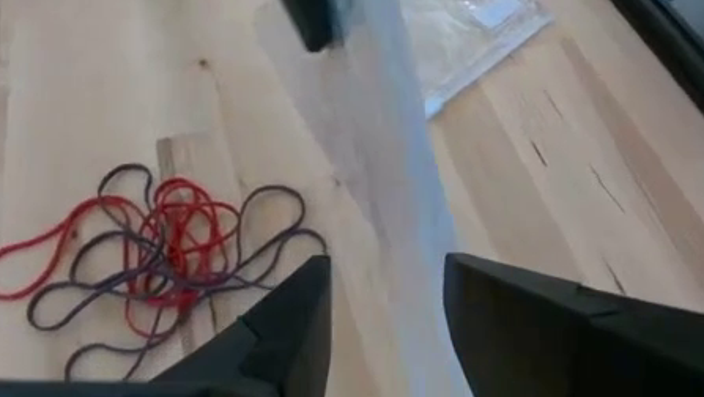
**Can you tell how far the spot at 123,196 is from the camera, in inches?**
~11.5 in

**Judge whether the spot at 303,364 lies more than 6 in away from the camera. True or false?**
false

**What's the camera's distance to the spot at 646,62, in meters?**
~0.371 m

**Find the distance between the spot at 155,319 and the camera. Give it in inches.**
~10.2 in

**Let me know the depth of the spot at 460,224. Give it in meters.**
~0.297 m

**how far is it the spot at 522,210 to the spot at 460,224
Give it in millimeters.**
~39 mm

